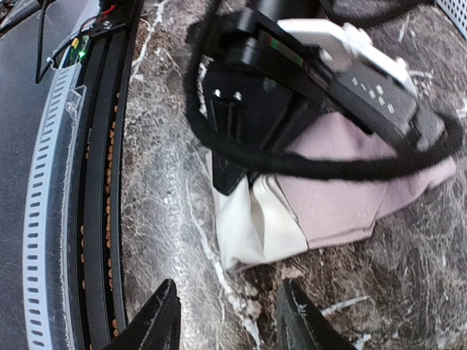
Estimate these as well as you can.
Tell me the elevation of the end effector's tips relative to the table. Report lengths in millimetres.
The fingertips are 72 millimetres off the table.
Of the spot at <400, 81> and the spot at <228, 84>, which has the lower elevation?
Of the spot at <400, 81> and the spot at <228, 84>, the spot at <228, 84> is lower.
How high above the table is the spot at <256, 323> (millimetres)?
Measured up from the table, the spot at <256, 323> is at 0 millimetres.
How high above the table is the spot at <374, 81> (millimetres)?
Relative to the table, the height of the spot at <374, 81> is 107 millimetres.
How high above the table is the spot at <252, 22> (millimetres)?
Measured up from the table, the spot at <252, 22> is at 107 millimetres.
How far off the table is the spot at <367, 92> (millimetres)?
The spot at <367, 92> is 103 millimetres above the table.
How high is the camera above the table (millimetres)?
The camera is 178 millimetres above the table.
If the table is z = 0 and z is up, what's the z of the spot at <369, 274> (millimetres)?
The spot at <369, 274> is 0 millimetres above the table.
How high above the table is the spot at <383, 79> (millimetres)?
The spot at <383, 79> is 109 millimetres above the table.
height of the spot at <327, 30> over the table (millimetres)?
Relative to the table, the height of the spot at <327, 30> is 107 millimetres.
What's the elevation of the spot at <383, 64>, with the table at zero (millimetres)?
Measured up from the table, the spot at <383, 64> is at 112 millimetres.
